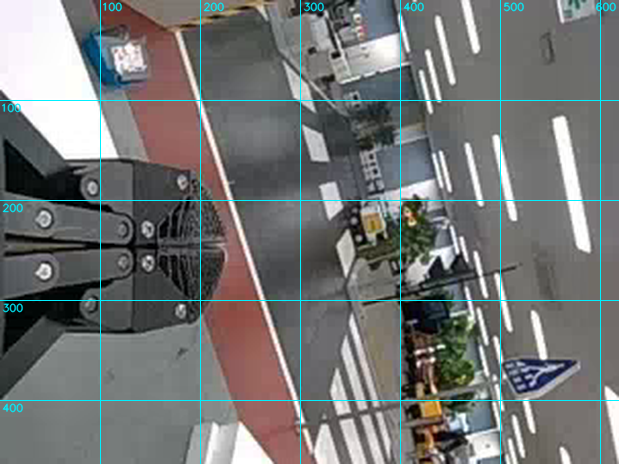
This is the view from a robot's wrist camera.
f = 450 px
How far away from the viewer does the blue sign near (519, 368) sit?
10 ft
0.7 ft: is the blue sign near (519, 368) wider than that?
yes
